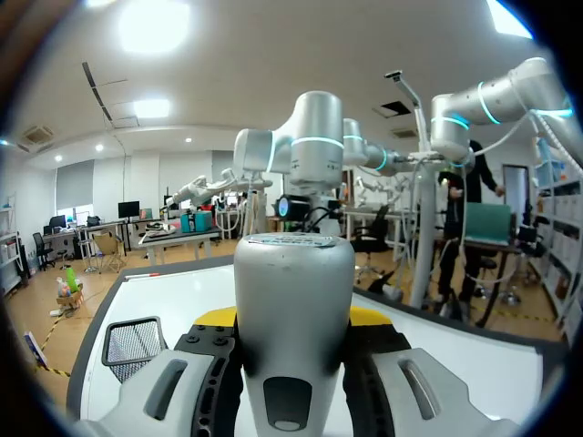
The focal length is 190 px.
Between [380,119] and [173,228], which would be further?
[380,119]

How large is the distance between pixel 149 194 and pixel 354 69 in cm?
498.0

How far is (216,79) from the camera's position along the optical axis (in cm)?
187.6

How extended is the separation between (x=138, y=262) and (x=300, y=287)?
163.57 inches

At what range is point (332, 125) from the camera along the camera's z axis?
30.8 cm

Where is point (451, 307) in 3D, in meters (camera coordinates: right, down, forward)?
(0.972, 0.514, 0.837)

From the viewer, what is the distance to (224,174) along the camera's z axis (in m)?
1.54

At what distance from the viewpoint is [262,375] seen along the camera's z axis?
7.0cm

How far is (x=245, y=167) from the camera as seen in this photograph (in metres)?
0.40

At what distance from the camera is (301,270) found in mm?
67

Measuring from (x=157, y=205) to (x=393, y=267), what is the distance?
522.9 centimetres

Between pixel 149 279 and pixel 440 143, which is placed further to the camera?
pixel 149 279

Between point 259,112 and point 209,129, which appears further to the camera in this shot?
point 209,129

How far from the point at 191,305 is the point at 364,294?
413mm

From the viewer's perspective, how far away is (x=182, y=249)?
3623 mm

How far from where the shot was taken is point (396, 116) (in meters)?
2.87

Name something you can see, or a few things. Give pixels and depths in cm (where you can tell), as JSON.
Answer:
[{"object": "holder", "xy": [132, 341]}, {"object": "probe", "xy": [293, 283], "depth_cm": 6.7}]

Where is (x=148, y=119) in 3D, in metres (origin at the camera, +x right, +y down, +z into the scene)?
(-2.762, -1.973, 2.380)
